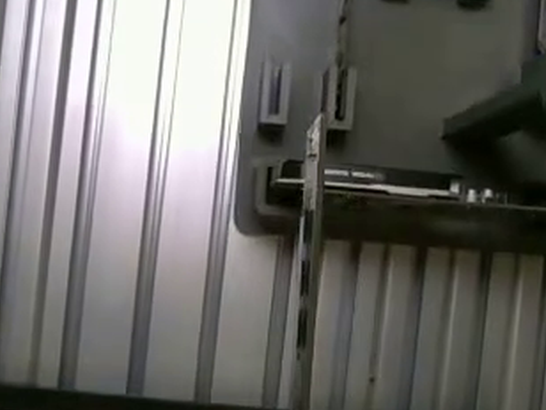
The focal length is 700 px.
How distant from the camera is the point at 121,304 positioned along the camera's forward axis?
393mm

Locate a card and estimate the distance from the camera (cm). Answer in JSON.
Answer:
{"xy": [452, 190], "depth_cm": 33.4}

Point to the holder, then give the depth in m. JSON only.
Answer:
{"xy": [417, 70], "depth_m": 0.407}

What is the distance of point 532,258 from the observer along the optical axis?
422 millimetres

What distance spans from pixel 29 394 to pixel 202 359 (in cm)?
9.8

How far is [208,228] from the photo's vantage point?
1.319ft

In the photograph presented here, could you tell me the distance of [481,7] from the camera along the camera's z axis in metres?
0.414

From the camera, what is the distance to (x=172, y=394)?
0.392 m

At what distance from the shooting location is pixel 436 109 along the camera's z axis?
0.407 meters

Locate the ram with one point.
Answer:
(307, 281)

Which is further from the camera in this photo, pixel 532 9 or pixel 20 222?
pixel 532 9

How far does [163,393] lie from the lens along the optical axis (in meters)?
0.391

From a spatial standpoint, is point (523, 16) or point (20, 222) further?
point (523, 16)

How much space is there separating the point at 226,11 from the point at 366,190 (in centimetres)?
15.0

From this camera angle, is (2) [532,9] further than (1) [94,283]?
Yes

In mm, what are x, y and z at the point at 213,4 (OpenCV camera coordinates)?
(-35, -115, 409)

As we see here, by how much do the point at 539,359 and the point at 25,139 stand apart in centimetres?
32.6

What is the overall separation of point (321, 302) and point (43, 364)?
16.3 centimetres

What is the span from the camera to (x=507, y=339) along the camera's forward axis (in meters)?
0.415

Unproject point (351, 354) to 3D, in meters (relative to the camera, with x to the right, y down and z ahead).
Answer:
(0.046, 0.087, 0.404)
